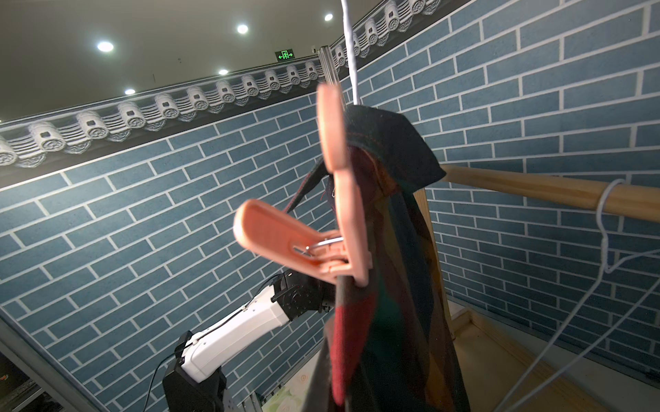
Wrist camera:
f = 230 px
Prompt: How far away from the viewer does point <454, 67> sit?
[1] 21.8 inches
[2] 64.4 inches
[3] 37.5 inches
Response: 1

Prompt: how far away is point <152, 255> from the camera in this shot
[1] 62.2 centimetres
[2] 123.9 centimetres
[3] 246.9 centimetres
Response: 1

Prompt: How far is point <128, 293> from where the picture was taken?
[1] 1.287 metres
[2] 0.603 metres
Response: 2

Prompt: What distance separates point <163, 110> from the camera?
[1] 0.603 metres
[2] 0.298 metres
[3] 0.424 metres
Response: 1

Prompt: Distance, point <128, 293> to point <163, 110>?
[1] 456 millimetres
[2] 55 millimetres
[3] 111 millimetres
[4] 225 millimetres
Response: 1

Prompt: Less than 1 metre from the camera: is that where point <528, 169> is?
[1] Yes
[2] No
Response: 1

